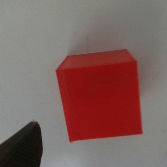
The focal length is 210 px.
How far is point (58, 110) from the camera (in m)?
0.189
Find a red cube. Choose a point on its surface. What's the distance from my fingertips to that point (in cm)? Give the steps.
Where the fingertips would meet: at (105, 138), depth: about 11.9 cm
Red cube: at (100, 99), depth: about 13.7 cm
Ahead = object depth - fingertip depth = 13.7 - 11.9 = 1.8 cm
Right of the fingertips: about -0.2 cm
Down from the fingertips: about -2.0 cm
Total distance = sqrt(ahead^2 + right^2 + down^2) = sqrt(1.8^2 + (-0.2)^2 + (-2.0)^2) = 2.7 cm
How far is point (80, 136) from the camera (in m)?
0.145
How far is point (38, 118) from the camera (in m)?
0.192
